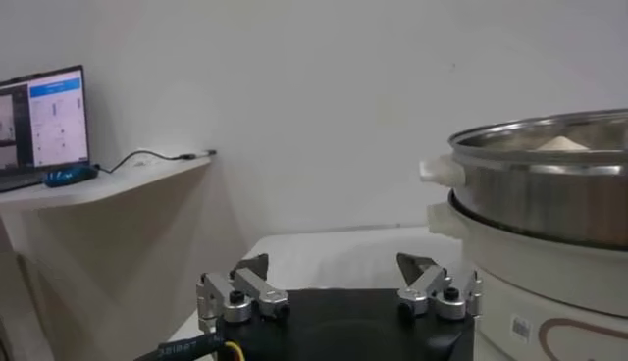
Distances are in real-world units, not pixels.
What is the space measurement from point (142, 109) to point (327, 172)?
1.558ft

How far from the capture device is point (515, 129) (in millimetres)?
427

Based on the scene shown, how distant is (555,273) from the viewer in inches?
10.12

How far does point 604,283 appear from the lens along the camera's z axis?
0.24 metres

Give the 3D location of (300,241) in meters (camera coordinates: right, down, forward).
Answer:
(-0.030, 0.125, 0.724)

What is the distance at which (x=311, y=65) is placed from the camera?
676 mm

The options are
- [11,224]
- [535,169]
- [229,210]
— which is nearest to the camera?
[535,169]

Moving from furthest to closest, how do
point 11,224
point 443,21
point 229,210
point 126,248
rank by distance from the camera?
point 11,224 > point 126,248 > point 229,210 > point 443,21

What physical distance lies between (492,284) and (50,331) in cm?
133.7

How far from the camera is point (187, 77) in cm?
73.9

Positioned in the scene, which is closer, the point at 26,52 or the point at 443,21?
the point at 443,21

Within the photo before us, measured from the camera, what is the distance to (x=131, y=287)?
935 mm

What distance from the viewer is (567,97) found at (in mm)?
596

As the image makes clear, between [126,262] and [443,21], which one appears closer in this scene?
[443,21]

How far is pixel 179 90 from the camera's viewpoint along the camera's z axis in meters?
0.75

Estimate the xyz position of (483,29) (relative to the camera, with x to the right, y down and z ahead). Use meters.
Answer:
(0.314, -0.289, 0.595)

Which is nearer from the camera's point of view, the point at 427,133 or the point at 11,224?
the point at 427,133

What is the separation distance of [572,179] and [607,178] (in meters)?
0.02

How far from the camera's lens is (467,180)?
12.57 inches

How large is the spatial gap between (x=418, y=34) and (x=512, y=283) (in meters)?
0.50

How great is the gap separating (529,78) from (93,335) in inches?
53.61

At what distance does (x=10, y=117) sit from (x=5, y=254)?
40.9 centimetres

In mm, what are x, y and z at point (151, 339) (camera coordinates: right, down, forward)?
(-493, 467, 974)
